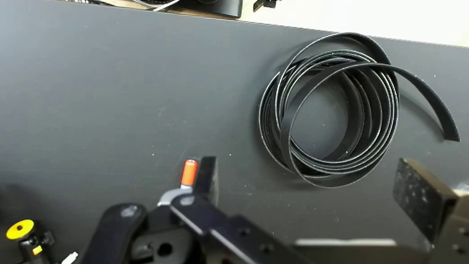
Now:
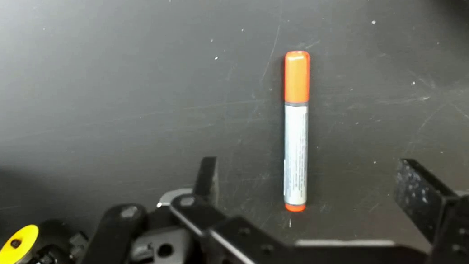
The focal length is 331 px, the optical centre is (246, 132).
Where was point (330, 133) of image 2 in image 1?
hidden
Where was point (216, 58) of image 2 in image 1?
[153, 154]
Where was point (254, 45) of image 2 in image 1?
[173, 153]
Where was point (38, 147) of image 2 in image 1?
[45, 178]
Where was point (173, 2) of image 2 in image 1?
[139, 126]
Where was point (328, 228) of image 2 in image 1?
hidden
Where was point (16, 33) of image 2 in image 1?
[57, 121]
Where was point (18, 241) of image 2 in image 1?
[21, 226]
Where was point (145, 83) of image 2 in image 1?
[114, 158]
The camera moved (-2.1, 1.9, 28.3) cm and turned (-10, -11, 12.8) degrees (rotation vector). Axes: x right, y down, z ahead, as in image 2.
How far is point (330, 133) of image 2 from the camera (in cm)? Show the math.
Same point in image 1: hidden, so can't triangulate
Depth by eye ~ 27.4 cm
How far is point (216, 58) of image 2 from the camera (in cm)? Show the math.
Same point in image 1: (153, 154)
Lens distortion: small
Without the rotation = (153, 154) rotated by (10, 11, -12.8) degrees = (219, 109)
Shift in y = 109 - 58 = 51 px
Pixels from centre = 109 - 132 = -23 px
Depth = (focal length * move down - pixels from centre * move ahead) / shift = (331 * 1.9 - (-23) * 28.3) / 51 = (628.9 - (-650.9)) / 51 = 1279.8 / 51 = 25.1 cm
